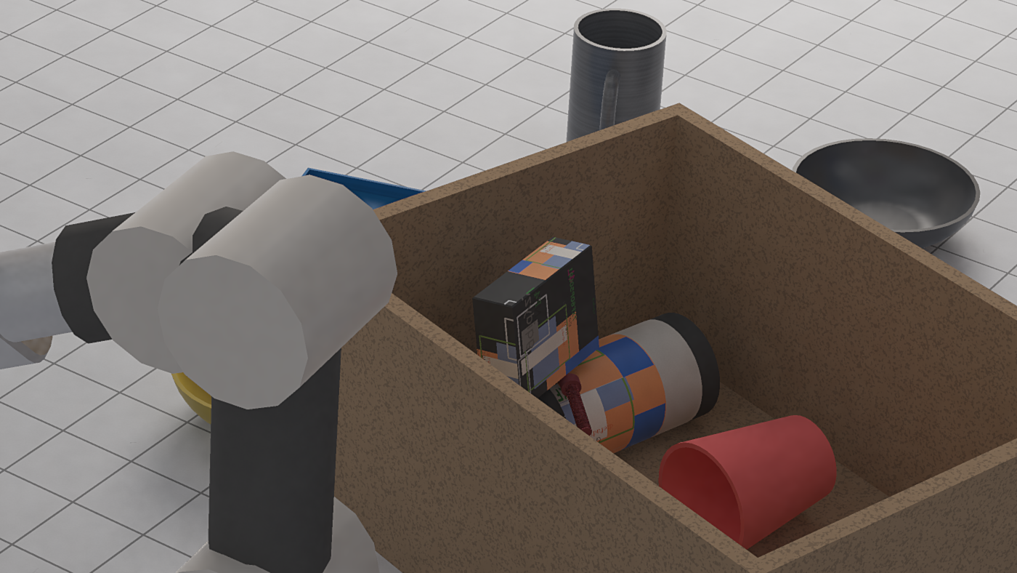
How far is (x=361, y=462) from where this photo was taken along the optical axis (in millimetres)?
1884

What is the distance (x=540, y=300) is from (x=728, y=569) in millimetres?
305

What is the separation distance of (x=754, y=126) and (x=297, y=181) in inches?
33.42

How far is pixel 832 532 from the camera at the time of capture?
1.648 meters

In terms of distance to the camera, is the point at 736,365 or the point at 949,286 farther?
the point at 736,365

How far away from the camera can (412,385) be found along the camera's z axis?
1.814 meters

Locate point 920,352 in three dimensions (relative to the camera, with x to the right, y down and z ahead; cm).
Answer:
(24.3, 3.9, 190.8)

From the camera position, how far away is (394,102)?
7.801 feet

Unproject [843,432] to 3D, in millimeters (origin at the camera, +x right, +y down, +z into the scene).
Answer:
(206, 90, 1987)

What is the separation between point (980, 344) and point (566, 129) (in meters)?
0.521

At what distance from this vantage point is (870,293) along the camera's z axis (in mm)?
1927

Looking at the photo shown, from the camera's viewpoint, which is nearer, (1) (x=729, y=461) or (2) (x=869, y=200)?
(1) (x=729, y=461)

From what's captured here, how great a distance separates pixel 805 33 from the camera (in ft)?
8.225

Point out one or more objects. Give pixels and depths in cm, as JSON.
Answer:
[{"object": "bolt", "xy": [575, 401], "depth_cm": 191.3}, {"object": "box", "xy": [540, 315], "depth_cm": 188.8}]

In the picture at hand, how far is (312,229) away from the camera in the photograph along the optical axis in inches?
60.65

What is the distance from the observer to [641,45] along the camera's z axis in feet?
7.540

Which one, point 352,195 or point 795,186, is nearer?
point 352,195

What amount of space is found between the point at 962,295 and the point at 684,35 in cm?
67.3
